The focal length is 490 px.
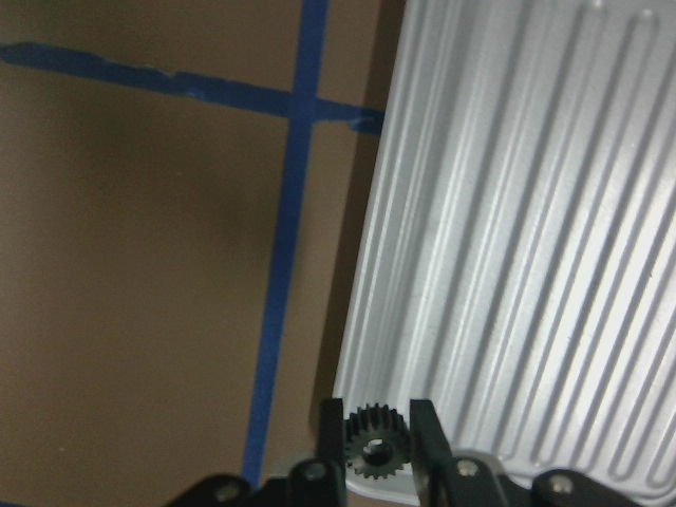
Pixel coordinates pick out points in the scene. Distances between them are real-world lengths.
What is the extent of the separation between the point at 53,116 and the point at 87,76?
2.5 cm

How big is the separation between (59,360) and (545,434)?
10.18 inches

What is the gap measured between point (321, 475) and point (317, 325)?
137 millimetres

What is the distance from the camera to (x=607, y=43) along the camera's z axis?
7.99 inches

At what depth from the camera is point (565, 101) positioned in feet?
0.691

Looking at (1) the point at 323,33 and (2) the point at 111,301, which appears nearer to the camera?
(1) the point at 323,33

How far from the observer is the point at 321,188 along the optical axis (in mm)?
227

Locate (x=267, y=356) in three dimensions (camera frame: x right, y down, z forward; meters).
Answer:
(-0.037, 0.053, 0.253)

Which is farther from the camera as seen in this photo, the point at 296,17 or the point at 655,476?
the point at 655,476

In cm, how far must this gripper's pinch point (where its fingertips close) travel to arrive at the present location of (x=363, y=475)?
4.9

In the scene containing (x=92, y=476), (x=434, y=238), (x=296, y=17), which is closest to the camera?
(x=296, y=17)

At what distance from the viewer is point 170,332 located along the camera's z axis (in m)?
0.251

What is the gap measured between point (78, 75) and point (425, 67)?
0.498ft

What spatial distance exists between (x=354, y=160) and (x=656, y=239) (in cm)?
14.4

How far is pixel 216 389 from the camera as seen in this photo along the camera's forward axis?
26.0 cm

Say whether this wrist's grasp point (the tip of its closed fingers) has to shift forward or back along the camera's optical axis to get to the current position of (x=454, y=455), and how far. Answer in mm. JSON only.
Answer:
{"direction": "back", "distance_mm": 44}

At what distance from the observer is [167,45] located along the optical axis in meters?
0.211

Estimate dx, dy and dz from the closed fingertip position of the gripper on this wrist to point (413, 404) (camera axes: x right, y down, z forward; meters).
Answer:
(0.010, -0.013, -0.013)

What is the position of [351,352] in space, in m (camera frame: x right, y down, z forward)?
(0.005, 0.049, 0.245)

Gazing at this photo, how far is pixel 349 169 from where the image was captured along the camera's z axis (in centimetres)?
22.4

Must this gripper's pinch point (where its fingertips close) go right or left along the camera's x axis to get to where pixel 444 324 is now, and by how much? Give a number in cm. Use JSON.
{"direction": "right", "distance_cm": 3.9}

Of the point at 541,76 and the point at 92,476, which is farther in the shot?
the point at 92,476

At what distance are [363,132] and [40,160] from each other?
151 mm

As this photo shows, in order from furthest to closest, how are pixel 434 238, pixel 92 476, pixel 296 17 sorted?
1. pixel 92 476
2. pixel 434 238
3. pixel 296 17

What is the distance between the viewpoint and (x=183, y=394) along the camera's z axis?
261 mm

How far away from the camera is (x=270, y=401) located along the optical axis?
26.1cm

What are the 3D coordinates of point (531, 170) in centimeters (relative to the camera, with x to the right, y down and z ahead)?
(8.6, -3.7, 21.9)
